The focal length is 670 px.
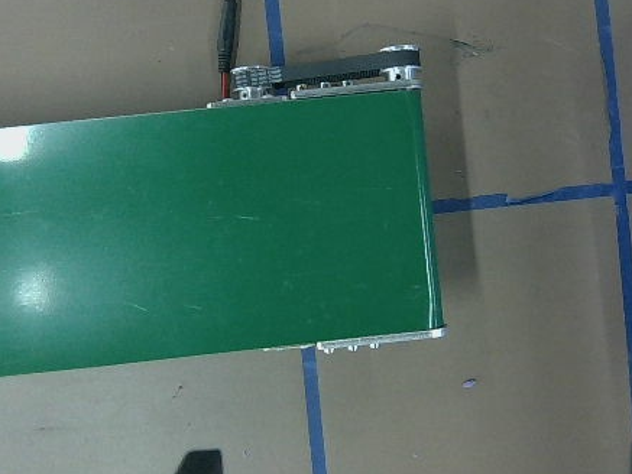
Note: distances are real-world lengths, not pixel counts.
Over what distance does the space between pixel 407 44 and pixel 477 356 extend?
23.0 cm

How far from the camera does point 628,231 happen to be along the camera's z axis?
0.47 meters

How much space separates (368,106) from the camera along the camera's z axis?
404 mm

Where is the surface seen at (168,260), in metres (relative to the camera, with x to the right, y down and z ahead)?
(-0.088, 0.014, 0.414)

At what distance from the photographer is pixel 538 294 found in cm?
47.5

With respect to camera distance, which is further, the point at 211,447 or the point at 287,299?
the point at 211,447

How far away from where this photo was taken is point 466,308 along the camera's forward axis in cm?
47.7

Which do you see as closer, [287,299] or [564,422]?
[287,299]

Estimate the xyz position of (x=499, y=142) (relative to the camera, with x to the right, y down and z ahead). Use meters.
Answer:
(0.132, -0.068, 0.469)

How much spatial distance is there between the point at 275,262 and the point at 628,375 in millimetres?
275

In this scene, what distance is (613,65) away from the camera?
0.46m

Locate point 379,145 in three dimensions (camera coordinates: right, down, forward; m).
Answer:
(0.039, -0.056, 0.406)

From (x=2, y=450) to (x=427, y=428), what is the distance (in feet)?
0.99

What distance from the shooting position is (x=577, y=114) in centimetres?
46.5

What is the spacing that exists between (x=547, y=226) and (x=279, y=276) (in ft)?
0.66

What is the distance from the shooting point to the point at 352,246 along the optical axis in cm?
41.0

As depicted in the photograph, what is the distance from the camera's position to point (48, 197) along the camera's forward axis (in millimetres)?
416

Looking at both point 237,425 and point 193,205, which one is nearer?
point 193,205

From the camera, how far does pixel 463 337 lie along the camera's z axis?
479 mm

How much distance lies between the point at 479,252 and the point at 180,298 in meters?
0.21

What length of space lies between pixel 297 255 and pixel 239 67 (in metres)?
0.15
